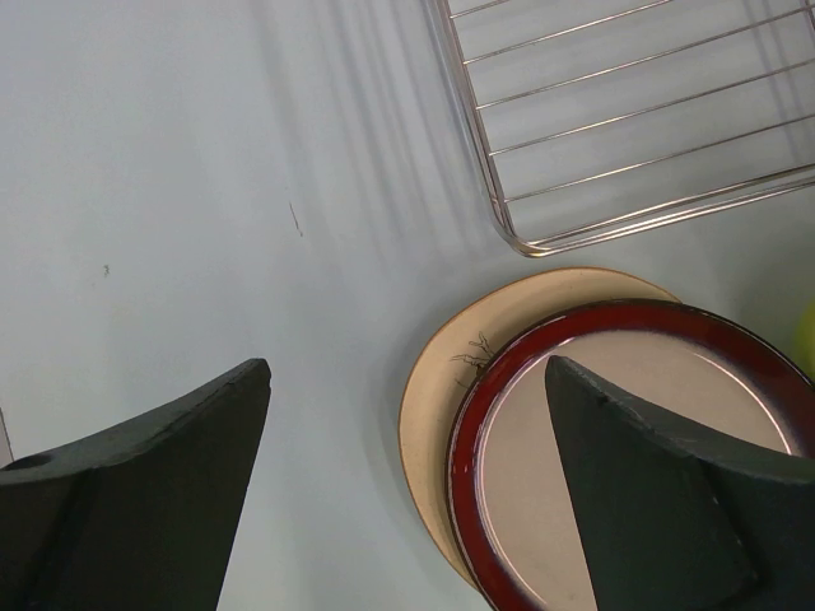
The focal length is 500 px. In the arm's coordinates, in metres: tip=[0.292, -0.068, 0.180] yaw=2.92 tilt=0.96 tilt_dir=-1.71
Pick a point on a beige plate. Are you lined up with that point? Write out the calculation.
Beige plate: at (462, 346)
Where the gripper would land if it went straight down: (436, 356)
Error right in the image ≈ 0.015 m
Error up in the image ≈ 0.005 m
Image right, in the arm's axes = (cos(yaw), sin(yaw)) = (cos(2.92), sin(2.92)) = (-0.976, 0.220)
Image up, in the arm's axes = (-sin(yaw), cos(yaw)) = (-0.220, -0.976)
Move = error right * image right + error up * image up = 0.015 * (-0.976, 0.220) + 0.005 * (-0.220, -0.976) = (-0.016, -0.002) m
Goal = tip + move = (0.292, -0.068) + (-0.016, -0.002) = (0.276, -0.070) m
Distance to move = sqrt((-0.016)^2 + (-0.002)^2) = 0.016 m
Lined up (within 0.02 m)? 0.016 < 0.02, so yes
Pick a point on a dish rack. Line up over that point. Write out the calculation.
Dish rack: at (664, 113)
Where the gripper would land if it went straight down: (436, 356)
Error right in the image ≈ 0.142 m
Error up in the image ≈ 0.150 m
Image right, in the arm's axes = (cos(yaw), sin(yaw)) = (cos(2.92), sin(2.92)) = (-0.976, 0.220)
Image up, in the arm's axes = (-sin(yaw), cos(yaw)) = (-0.220, -0.976)
Move = error right * image right + error up * image up = 0.142 * (-0.976, 0.220) + 0.150 * (-0.220, -0.976) = (-0.172, -0.115) m
Goal = tip + move = (0.292, -0.068) + (-0.172, -0.115) = (0.120, -0.183) m
Distance to move = sqrt((-0.172)^2 + (-0.115)^2) = 0.207 m
Lined up already (within 0.02 m)? 0.207 >= 0.02, so no
